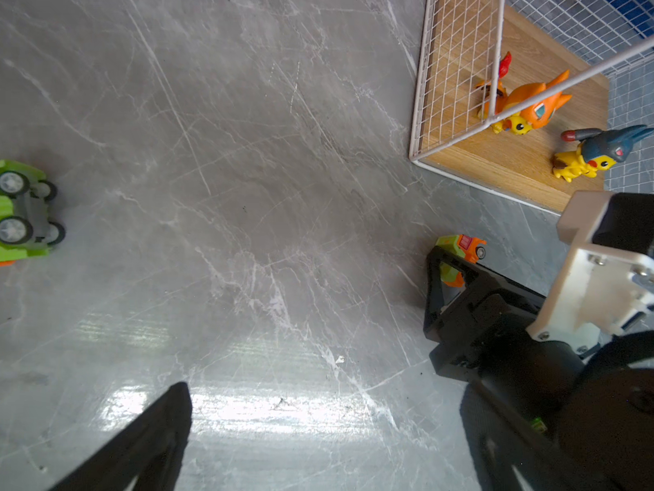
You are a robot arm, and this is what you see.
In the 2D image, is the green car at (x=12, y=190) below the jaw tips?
no
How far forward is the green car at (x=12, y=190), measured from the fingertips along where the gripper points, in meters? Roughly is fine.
0.07 m
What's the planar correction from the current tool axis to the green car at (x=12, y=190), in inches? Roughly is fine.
6 in to the left; 2 in up
